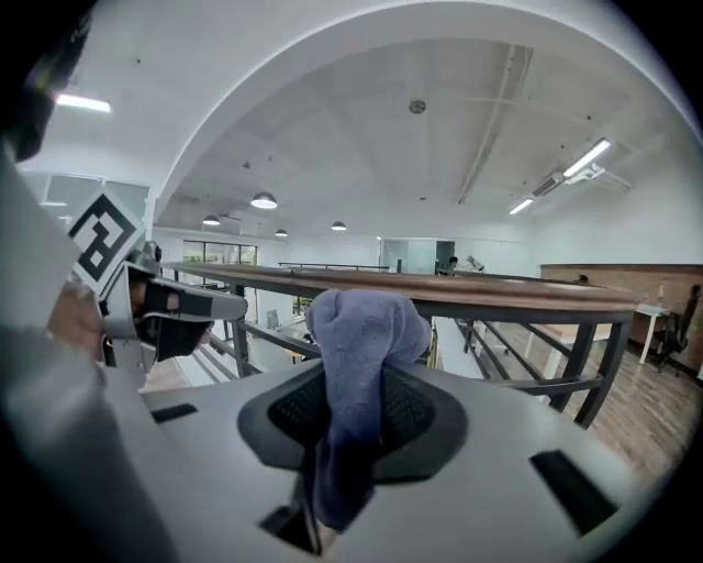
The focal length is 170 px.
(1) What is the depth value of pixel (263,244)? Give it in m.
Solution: 7.804m
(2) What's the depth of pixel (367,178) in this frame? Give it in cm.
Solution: 456.4cm
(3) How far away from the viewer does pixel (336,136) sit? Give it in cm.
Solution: 284.2cm
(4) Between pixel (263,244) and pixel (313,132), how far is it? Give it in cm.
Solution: 650.5cm
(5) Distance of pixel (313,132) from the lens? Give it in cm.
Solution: 267.2cm
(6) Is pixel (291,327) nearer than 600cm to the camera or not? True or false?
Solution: false
